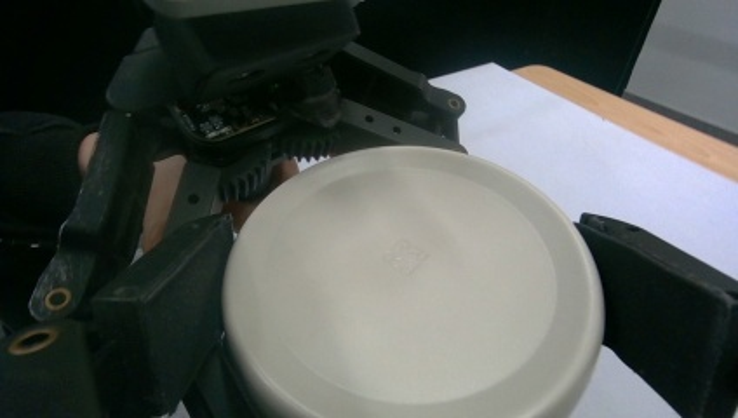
the point at (180, 195) → the point at (347, 269) length (centimetres): 5.5
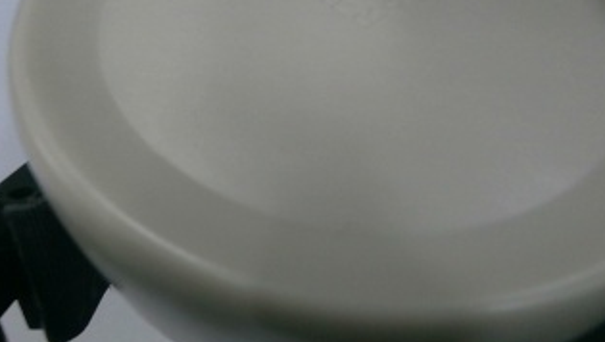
the point at (118, 335) → the point at (2, 4) length (centimetres): 25.9
